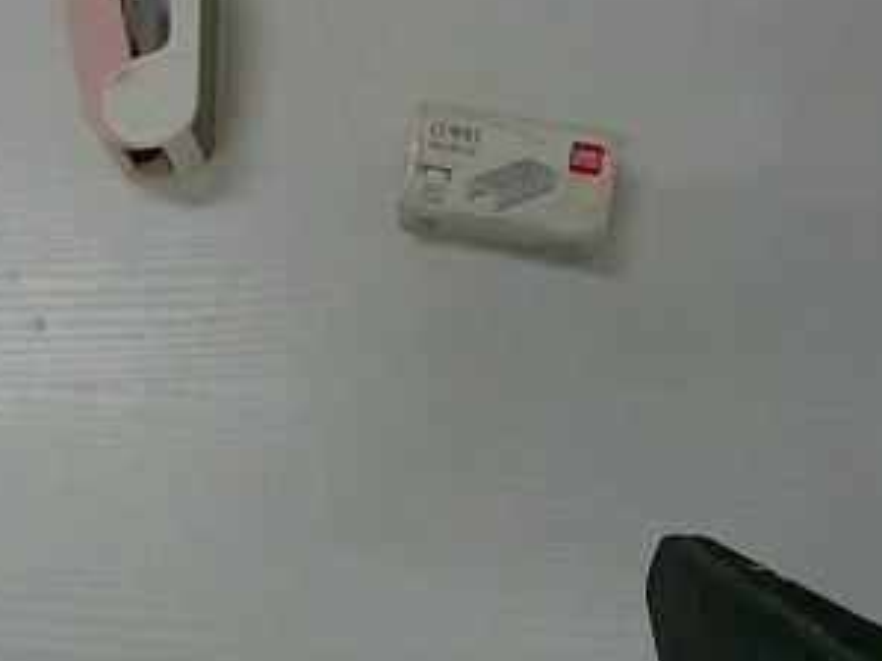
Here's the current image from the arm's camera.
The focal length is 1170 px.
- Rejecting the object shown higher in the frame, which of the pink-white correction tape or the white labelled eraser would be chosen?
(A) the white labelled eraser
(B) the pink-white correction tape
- A
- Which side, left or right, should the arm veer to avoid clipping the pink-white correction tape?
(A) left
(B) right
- B
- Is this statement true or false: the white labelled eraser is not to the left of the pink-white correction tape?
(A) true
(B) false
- A
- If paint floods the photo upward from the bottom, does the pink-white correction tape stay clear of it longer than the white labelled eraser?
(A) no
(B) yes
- B
